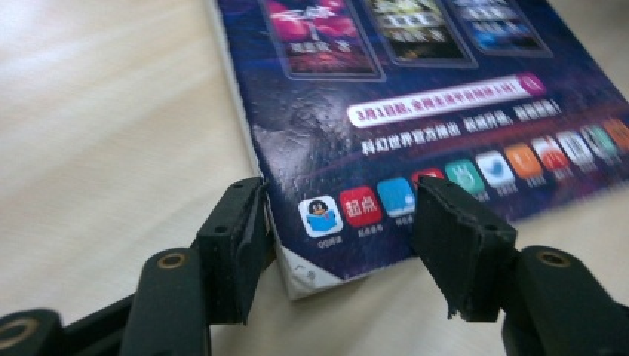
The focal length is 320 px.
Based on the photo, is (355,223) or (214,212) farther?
(355,223)

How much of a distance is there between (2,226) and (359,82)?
0.441ft

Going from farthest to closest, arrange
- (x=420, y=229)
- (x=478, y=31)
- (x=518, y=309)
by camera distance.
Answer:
1. (x=478, y=31)
2. (x=420, y=229)
3. (x=518, y=309)

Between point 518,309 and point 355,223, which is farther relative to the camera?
point 355,223

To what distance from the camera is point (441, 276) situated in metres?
0.080

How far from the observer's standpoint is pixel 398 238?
3.97 inches

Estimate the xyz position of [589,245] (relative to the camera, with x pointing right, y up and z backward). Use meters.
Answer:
(0.115, -0.028, -0.133)

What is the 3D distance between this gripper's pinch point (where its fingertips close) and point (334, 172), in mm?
11

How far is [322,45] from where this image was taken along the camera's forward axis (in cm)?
14.1

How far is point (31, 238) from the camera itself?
101mm

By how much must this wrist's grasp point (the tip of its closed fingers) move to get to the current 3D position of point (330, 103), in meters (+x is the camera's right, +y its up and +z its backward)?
(-0.003, 0.038, -0.016)

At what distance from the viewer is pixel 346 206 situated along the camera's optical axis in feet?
0.373

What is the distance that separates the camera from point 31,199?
0.345 ft

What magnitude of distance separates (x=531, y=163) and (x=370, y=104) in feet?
0.235

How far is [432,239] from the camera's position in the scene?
0.277 ft

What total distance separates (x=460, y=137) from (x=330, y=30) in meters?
0.074

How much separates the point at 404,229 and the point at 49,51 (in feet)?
0.495

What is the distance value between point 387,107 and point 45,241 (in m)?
0.129

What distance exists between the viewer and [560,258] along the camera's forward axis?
0.202 feet

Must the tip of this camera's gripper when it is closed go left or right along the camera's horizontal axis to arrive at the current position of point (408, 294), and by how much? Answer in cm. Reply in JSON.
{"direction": "right", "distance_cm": 2.4}

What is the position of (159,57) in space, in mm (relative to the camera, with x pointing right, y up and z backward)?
(-65, 51, -134)

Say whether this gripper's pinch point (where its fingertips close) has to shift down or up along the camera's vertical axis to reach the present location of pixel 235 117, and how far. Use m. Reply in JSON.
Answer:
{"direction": "up", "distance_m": 0.032}

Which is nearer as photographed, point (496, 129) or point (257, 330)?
point (257, 330)

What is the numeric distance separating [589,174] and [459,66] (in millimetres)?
72

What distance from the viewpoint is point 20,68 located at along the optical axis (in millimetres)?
122

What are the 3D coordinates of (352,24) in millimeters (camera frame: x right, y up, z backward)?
(17, 71, -148)

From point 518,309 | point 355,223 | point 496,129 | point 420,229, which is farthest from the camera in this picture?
point 496,129
